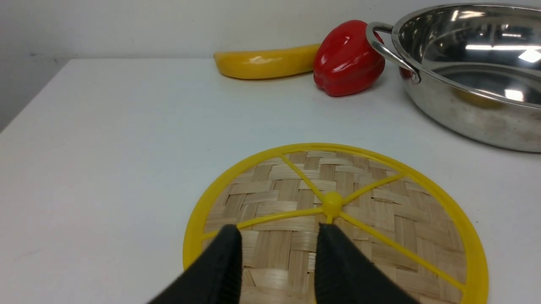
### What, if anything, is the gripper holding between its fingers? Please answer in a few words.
Nothing; it is empty.

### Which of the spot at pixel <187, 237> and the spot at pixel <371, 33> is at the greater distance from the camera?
The spot at pixel <371, 33>

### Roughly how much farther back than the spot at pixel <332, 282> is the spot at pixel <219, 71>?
About 17.0 inches

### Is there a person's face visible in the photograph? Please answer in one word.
No

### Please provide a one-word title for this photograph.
Tabletop

